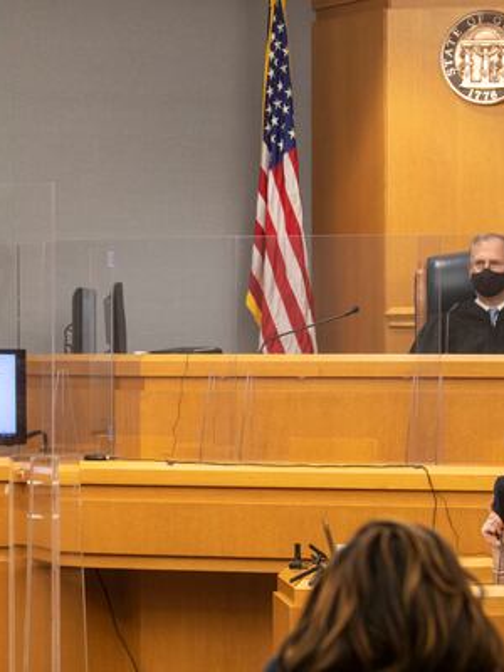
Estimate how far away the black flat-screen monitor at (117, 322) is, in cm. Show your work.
Edge pixels: (113, 283), (117, 353)
Real size parallel to the image plane ~ 24.7 cm
Size in pixels = sqrt((117 - 113)**2 + (353 - 283)**2) = 70 px
Focal length ~ 2720 px
Distance = focal length * real size / size in pixels = 2720 * 24.7 / 70 = 959.8 cm
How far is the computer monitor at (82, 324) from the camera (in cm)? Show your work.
Edge pixels: (84, 287), (83, 353)
Real size parallel to the image plane ~ 22.7 cm
Size in pixels = sqrt((84 - 83)**2 + (353 - 287)**2) = 66 px
Distance = focal length * real size / size in pixels = 2720 * 22.7 / 66 = 935.5 cm
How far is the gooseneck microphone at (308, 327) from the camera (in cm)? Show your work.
Edge pixels: (259, 350), (359, 312)
Real size parallel to the image plane ~ 37.7 cm
Size in pixels = sqrt((359 - 259)**2 + (350 - 312)**2) = 107 px
Distance = focal length * real size / size in pixels = 2720 * 37.7 / 107 = 958.4 cm
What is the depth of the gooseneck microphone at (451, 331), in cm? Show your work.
Edge pixels: (453, 302), (449, 354)
Real size parallel to the image plane ~ 17.7 cm
Size in pixels = sqrt((453 - 449)**2 + (354 - 302)**2) = 52 px
Distance = focal length * real size / size in pixels = 2720 * 17.7 / 52 = 925.8 cm
